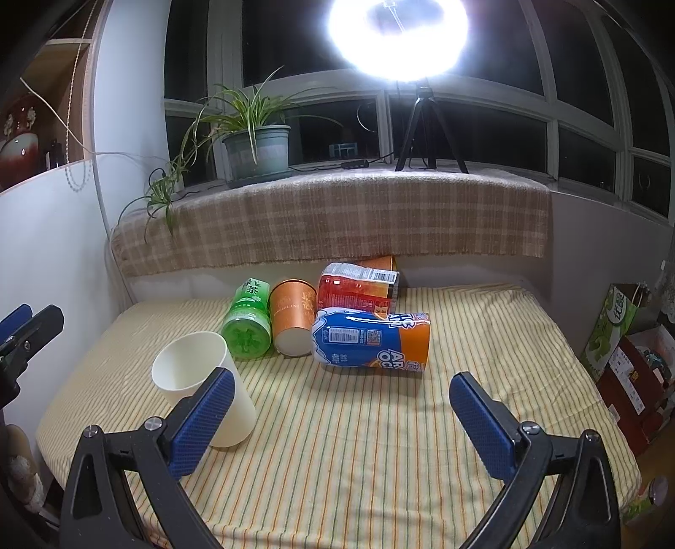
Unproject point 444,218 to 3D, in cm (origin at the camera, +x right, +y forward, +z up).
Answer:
(15.3, 34.6, 10.8)

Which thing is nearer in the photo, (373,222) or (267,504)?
(267,504)

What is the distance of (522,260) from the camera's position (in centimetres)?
36.0

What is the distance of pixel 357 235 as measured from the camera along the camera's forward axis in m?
0.377

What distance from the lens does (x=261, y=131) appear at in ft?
1.293

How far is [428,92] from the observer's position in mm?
316

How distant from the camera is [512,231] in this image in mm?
334

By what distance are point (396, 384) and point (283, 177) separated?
40.5 cm

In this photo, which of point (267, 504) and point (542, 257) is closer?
point (267, 504)

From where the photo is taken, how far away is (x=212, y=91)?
71.3cm

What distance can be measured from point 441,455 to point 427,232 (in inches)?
11.63

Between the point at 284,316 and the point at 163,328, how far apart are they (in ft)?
0.840

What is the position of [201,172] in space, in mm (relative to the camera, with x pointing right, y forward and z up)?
(-526, 811, 457)

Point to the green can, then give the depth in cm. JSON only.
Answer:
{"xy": [247, 325], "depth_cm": 28.5}

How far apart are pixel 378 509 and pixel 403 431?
76 mm

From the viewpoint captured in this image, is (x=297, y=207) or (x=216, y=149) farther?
(x=216, y=149)

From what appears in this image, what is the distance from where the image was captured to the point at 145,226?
1.314 ft

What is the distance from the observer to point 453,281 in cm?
39.6
